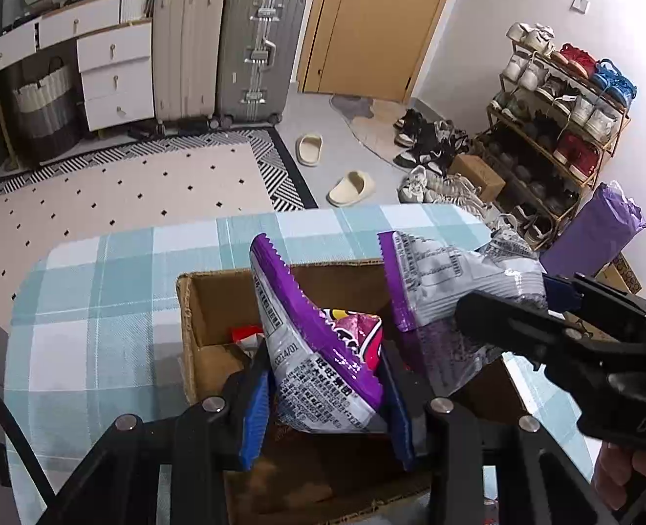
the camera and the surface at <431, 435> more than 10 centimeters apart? no
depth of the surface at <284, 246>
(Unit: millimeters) 386 millimeters
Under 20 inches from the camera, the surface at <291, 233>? yes
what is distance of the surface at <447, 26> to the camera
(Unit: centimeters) 206.2 centimeters
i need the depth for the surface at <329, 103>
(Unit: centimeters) 211.8 centimeters
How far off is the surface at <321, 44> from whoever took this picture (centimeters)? 190.9 centimeters
